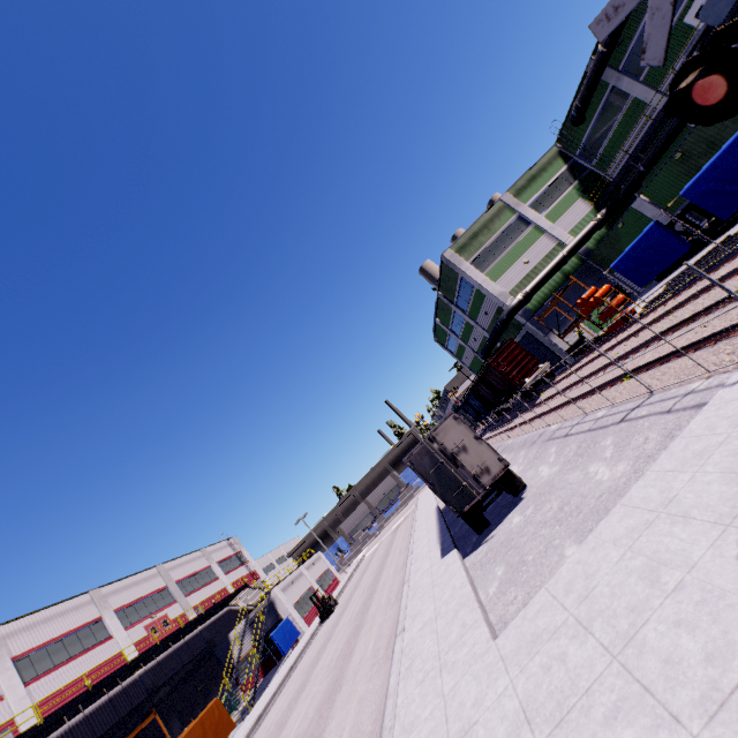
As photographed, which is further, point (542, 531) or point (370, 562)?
point (370, 562)

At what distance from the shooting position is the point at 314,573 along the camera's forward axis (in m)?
45.8

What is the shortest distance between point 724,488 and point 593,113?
126ft

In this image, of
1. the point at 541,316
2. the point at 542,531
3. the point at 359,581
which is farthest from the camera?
the point at 359,581

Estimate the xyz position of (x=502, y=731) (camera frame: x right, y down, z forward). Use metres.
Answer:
(1.65, 4.49, 4.57)

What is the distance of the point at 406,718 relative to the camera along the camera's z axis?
6.71 meters

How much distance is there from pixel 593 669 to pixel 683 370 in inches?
316

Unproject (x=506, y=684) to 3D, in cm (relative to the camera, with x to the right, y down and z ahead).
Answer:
(194, 444, 520)

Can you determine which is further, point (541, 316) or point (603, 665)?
point (541, 316)

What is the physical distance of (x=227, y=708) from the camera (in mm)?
25938

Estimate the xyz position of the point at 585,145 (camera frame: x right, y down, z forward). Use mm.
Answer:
(20123, -20767, 34344)

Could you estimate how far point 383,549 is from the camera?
1547 inches

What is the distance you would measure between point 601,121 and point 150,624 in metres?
58.9

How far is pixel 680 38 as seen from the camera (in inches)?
949

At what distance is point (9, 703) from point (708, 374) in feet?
121

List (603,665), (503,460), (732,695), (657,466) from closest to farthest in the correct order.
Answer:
1. (732,695)
2. (603,665)
3. (657,466)
4. (503,460)

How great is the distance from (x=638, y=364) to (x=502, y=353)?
62.8 feet

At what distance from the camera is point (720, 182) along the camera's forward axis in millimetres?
13594

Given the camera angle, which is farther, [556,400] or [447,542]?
[556,400]

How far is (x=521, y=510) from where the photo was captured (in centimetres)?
1250

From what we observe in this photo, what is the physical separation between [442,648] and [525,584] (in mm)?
2271

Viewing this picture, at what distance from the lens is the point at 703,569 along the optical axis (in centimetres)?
404

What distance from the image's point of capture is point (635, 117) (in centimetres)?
2939
